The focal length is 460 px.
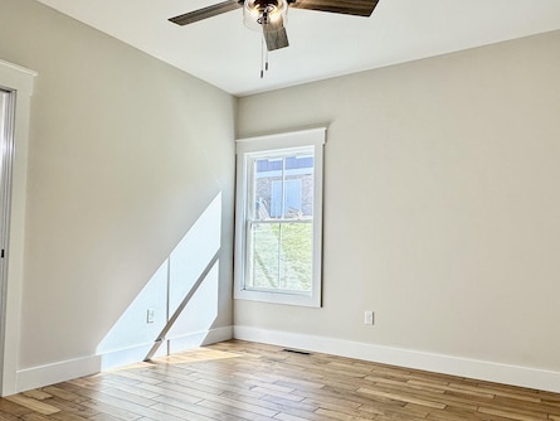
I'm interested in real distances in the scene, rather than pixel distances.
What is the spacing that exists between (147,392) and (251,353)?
4.63ft

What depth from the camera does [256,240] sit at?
199 inches

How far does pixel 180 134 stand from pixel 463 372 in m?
3.26

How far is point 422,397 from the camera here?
10.7ft

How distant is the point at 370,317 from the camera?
426cm

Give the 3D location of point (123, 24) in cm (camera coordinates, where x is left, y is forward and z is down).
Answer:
(122, 353, -145)

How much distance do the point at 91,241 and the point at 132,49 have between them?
1.69 metres

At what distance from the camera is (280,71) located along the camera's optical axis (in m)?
4.51

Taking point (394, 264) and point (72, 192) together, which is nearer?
point (72, 192)

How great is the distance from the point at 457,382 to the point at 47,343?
3.11 meters

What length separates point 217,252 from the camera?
16.1 feet

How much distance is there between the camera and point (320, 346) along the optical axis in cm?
449

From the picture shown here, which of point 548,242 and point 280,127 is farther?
point 280,127

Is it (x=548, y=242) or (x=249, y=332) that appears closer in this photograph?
(x=548, y=242)

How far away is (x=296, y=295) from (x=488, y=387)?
1.86m

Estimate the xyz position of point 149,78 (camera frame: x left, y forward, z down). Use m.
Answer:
(1.18, 4.09, -1.18)

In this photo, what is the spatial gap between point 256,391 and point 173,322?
137 centimetres

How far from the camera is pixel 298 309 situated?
4.66m

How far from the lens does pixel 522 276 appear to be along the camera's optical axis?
366cm

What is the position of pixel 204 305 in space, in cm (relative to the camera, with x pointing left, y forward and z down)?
(78, 467, 98)

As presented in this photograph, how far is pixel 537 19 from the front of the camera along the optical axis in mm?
3518

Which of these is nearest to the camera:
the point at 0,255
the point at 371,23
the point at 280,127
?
the point at 0,255

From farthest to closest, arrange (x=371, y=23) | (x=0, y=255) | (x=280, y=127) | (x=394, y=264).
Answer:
1. (x=280, y=127)
2. (x=394, y=264)
3. (x=371, y=23)
4. (x=0, y=255)
